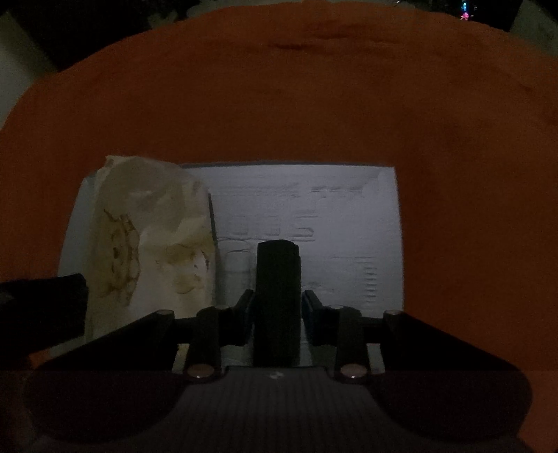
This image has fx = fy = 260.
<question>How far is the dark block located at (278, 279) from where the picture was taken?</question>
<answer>12.3 centimetres</answer>
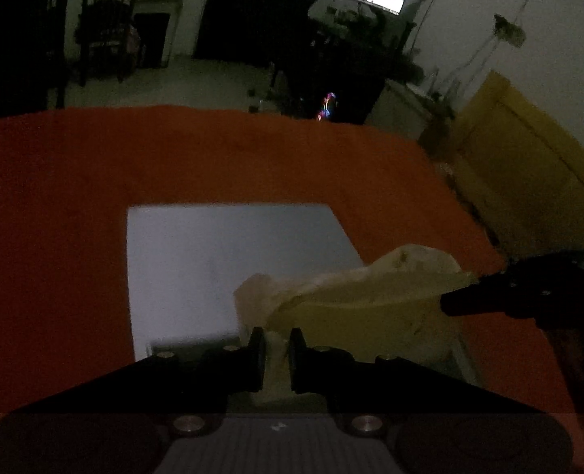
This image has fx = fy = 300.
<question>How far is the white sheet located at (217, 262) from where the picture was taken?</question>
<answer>36.7 centimetres</answer>
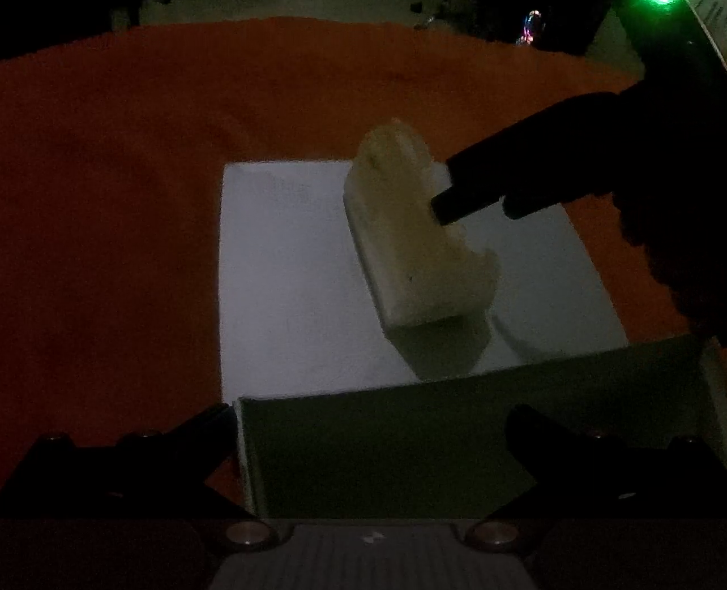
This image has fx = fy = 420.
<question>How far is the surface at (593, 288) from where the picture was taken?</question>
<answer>36.3 centimetres</answer>
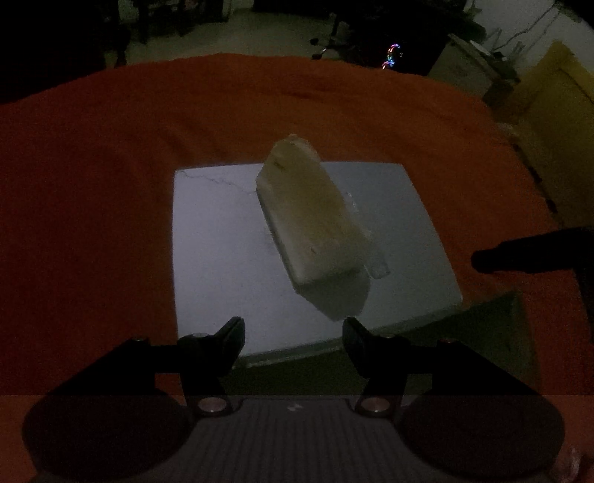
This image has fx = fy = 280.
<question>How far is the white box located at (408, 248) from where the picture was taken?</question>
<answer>33.9 centimetres</answer>
